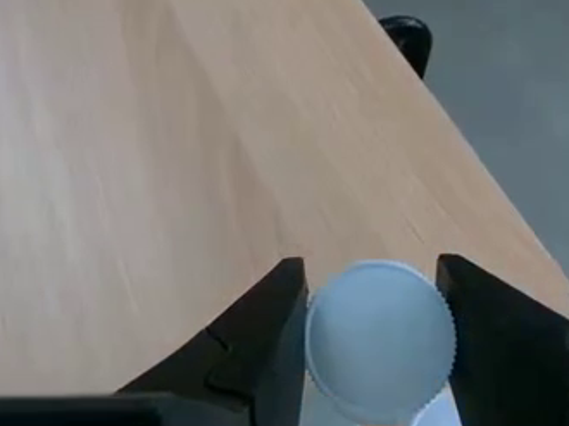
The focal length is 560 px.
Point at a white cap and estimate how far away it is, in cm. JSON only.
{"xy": [380, 330], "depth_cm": 8.9}
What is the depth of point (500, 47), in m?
1.560
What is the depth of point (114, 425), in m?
0.035
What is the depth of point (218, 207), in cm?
18.9
